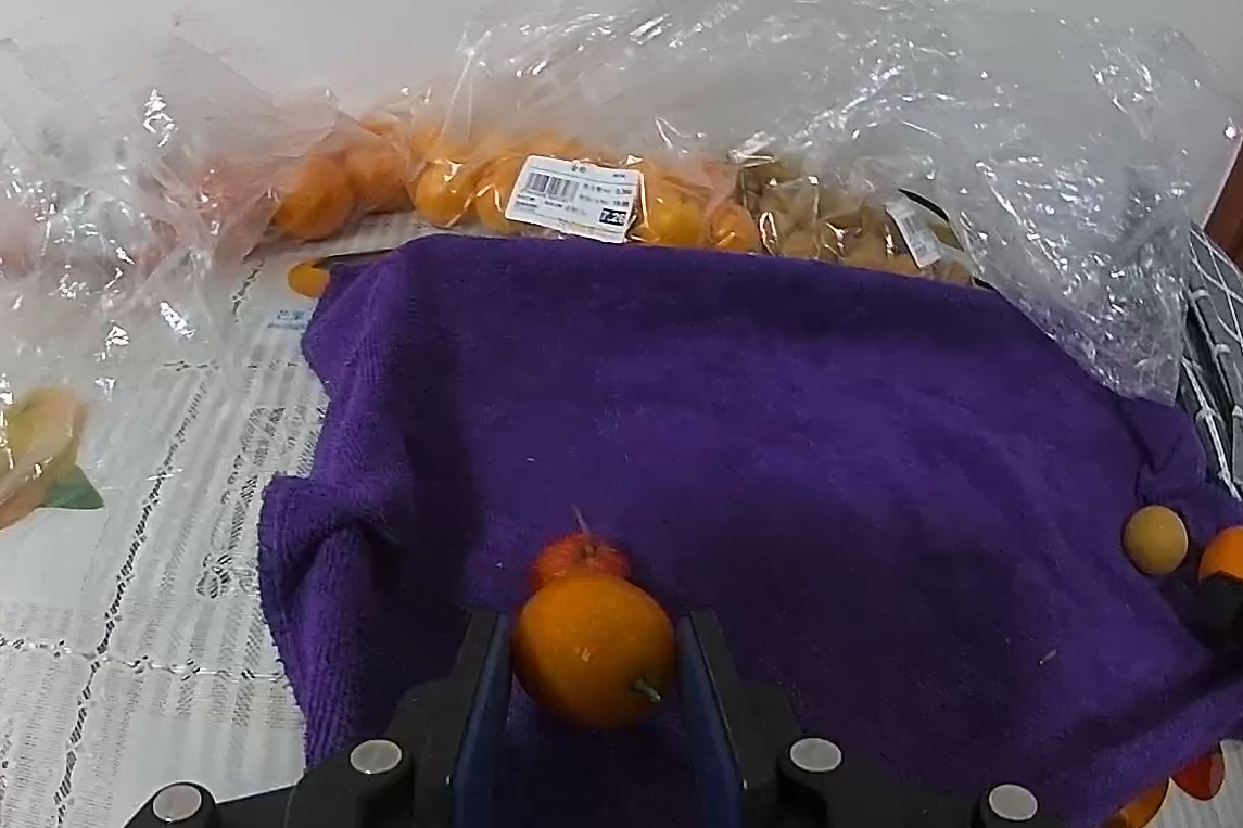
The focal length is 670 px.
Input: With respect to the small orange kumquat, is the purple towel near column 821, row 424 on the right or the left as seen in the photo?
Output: right
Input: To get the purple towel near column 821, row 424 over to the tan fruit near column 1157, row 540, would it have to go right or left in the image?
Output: right
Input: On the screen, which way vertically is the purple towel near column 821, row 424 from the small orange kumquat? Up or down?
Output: up
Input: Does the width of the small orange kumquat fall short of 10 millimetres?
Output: no
